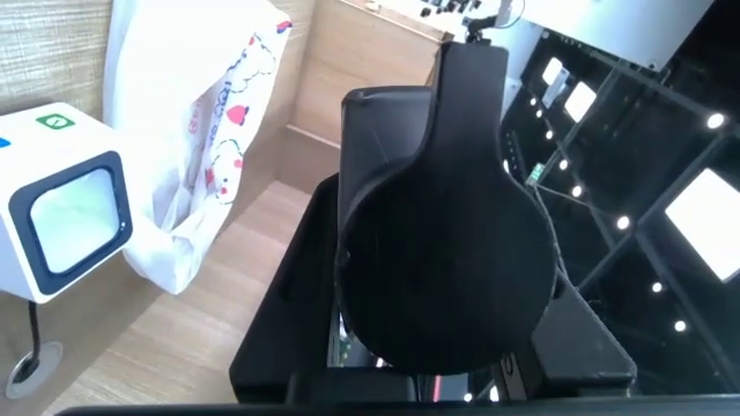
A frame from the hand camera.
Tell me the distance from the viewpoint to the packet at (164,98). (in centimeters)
roughly 31.6 centimeters
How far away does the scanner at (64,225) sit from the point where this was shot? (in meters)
roughly 0.272 meters
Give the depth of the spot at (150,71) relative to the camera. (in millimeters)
roughly 305 millimeters
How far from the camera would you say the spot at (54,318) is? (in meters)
roughly 0.385 meters
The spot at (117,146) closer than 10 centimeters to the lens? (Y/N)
N
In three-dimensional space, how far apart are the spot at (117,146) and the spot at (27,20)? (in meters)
roughly 0.094 meters
